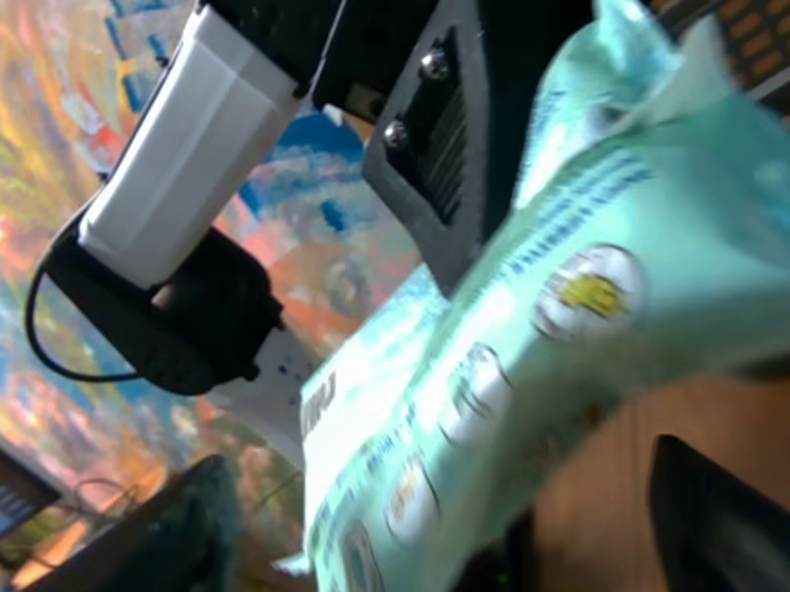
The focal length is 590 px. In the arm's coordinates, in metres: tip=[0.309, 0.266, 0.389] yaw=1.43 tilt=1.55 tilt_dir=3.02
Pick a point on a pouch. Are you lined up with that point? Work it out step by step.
Pouch: pixel (614, 300)
Going straight down, the gripper lands at: (425, 495)
Gap right in the picture ≈ 0.044 m
Gap up in the picture ≈ -0.015 m (measured in the arm's xy plane; from this camera angle, the point appears above the landing spot)
Picture right, in the arm's axes = (cos(yaw), sin(yaw)) = (cos(1.43), sin(1.43)) = (0.140, 0.990)
Picture up, in the arm's axes = (-sin(yaw), cos(yaw)) = (-0.990, 0.140)
Move = gap right · picture right + gap up · picture up = 0.044 · (0.140, 0.990) + (-0.015) · (-0.990, 0.140) = (0.021, 0.041) m
New position = tip + move = (0.309, 0.266) + (0.021, 0.041) = (0.330, 0.307) m
Distance to move = √(0.021² + 0.041²) = 0.046 m
Lined up (within 0.02 m)? 0.046 ≥ 0.02, so no
